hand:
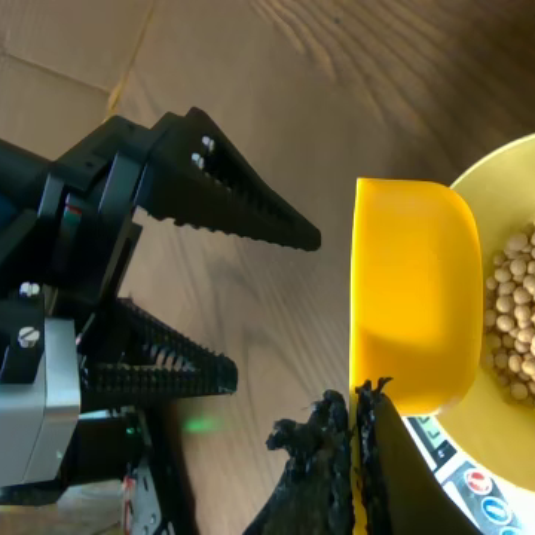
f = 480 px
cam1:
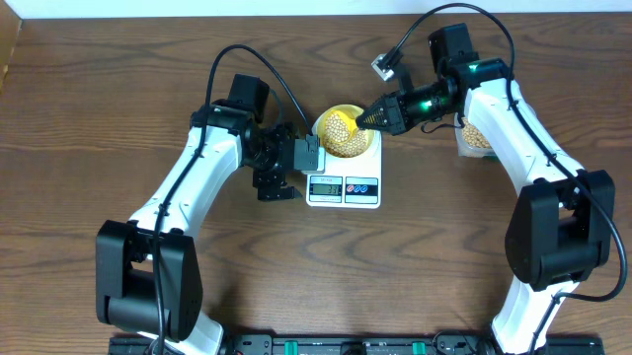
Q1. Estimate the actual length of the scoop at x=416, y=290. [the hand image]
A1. 5.8 cm.

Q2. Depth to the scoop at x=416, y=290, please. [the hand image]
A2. 11.3 cm.

